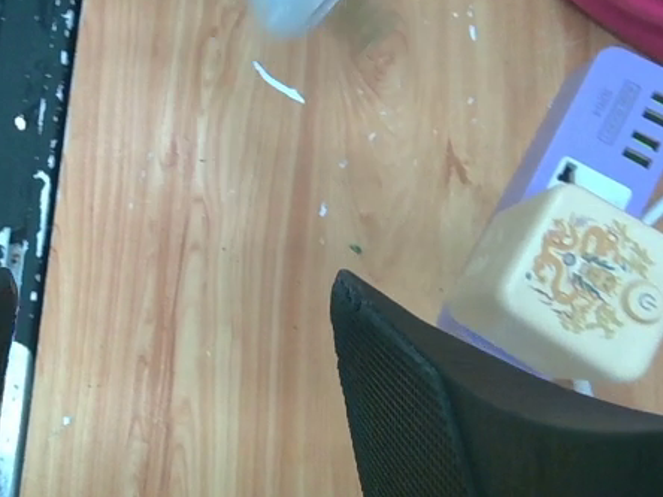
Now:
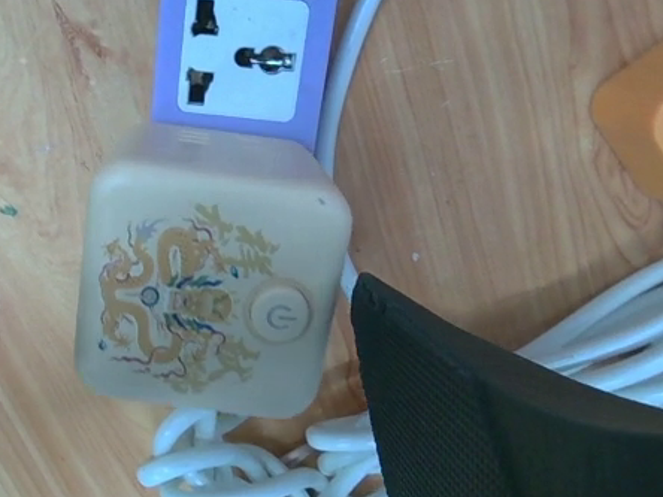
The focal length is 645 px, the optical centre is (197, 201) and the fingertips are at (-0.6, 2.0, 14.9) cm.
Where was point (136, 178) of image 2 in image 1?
[578, 191]
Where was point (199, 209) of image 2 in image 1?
[615, 223]
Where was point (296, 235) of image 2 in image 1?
out of view
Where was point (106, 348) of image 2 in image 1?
[530, 278]
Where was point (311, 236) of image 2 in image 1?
out of view
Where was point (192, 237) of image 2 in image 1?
[606, 236]
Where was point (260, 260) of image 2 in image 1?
[641, 266]
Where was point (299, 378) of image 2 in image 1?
[641, 352]
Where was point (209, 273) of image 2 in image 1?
[608, 261]
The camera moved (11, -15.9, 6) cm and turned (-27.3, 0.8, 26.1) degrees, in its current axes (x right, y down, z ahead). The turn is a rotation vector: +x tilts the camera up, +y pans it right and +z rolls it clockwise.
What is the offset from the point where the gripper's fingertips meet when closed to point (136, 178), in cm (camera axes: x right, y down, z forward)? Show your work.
Match in image 1: (578, 191)
Lens distortion: small
With the camera's turn undone = (578, 191) rotated by (27.3, -0.8, -26.1) degrees = (514, -346)
Shift in y = -346 - 178 = -524 px
Pixels from centre = -346 - 201 = -547 px
Depth = (focal length * move down - pixels from centre * move ahead) / shift = (645 * (-15.9) - (-547) * 6) / (-524) = (-10255.5 - (-3282)) / (-524) = -6973.5 / (-524) = 13.3 cm
Right of the camera = (x - centre x) * depth / focal length = (136 - 197) * 13.3 / 645 = -1.3 cm
Down from the camera = (y - centre y) * depth / focal length = (178 - 201) * 13.3 / 645 = -0.5 cm
Offset = (right, down, depth) - fingertips = (-1.3, -0.5, 13.3) - (-0.6, 2.0, 14.9) = (-0.7, -2.5, -1.6) cm
Is that point where the fingertips would close? no
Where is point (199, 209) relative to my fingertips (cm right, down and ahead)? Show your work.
Match in image 1: (615, 223)
Lens distortion: small
With the camera's turn undone = (615, 223) rotated by (27.3, -0.8, -26.1) degrees = (563, -324)
Shift in y = -324 - 209 = -533 px
Pixels from centre = -324 - 201 = -525 px
Depth = (focal length * move down - pixels from centre * move ahead) / shift = (645 * (-15.9) - (-525) * 6) / (-533) = (-10255.5 - (-3150)) / (-533) = -7105.5 / (-533) = 13.3 cm
Right of the camera = (x - centre x) * depth / focal length = (199 - 197) * 13.3 / 645 = 0.0 cm
Down from the camera = (y - centre y) * depth / focal length = (209 - 201) * 13.3 / 645 = 0.2 cm
Offset = (right, down, depth) - fingertips = (0.0, 0.2, 13.3) - (-0.6, 2.0, 14.9) = (0.6, -1.8, -1.6) cm
Is that point where the fingertips would close? no
